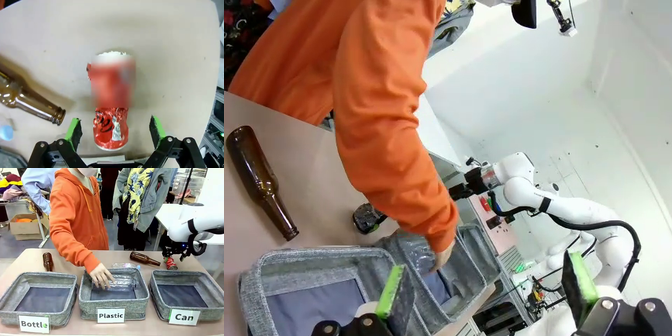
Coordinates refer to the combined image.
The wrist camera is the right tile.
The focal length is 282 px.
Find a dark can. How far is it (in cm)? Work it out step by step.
Position in the image: (367, 218)
Edge pixels: (357, 208), (377, 228)
Apparent size = √((377 − 357)² + (228 − 208)²) = 28 px
Real size ≈ 6.0 cm
Depth = focal length × real size / apparent size = 282 × 6.0 / 28 = 60.4 cm
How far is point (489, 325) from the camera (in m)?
2.39
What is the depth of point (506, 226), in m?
2.66
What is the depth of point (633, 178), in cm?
351.3
